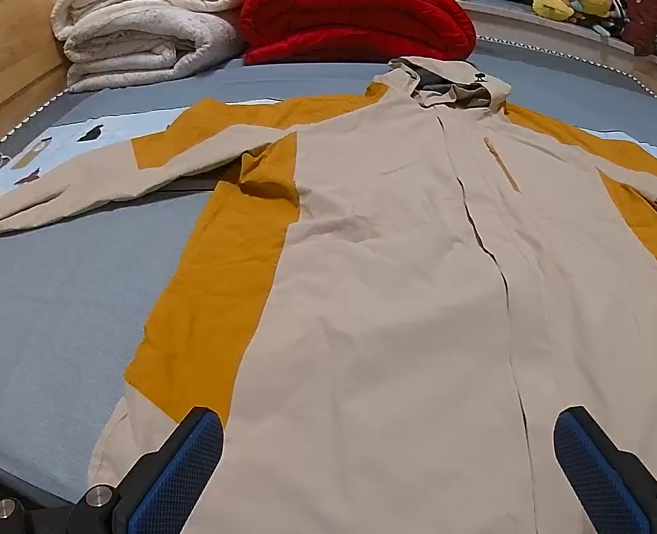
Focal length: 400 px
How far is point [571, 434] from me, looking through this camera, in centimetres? About 8.6 cm from the camera.
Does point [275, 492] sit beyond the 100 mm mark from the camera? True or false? True
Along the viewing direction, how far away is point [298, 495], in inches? Close to 8.4 in.
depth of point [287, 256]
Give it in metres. I'd estimate 0.374 m.
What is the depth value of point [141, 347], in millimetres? Its depth is about 289 mm.
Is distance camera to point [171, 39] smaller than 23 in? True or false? False
